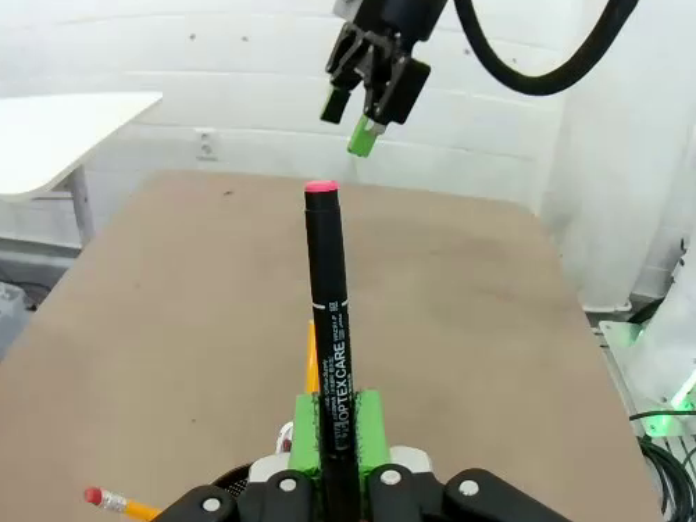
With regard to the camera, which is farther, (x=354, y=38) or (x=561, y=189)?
(x=561, y=189)

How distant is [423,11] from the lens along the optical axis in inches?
15.72

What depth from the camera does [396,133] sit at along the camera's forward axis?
158.7 cm

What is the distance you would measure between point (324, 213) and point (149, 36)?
5.416ft

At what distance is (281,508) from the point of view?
92 mm

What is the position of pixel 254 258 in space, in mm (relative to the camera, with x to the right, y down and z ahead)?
(-103, -3, 552)

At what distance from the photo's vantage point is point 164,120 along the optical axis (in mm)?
1621

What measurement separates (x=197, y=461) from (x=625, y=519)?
0.334 metres

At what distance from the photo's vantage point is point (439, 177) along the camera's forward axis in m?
1.651

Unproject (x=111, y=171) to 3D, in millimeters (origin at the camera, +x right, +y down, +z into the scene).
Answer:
(-883, -347, 1736)

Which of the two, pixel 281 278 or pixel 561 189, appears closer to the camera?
pixel 281 278

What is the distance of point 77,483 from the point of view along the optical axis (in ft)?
0.983

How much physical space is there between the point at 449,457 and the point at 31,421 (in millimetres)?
335

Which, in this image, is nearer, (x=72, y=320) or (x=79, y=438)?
(x=79, y=438)

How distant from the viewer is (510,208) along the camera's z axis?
0.732 meters

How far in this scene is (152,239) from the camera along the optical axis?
0.564 metres

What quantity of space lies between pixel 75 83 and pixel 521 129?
1538 mm

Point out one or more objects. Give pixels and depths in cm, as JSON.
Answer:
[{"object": "dark pen", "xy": [331, 335], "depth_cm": 11.8}]
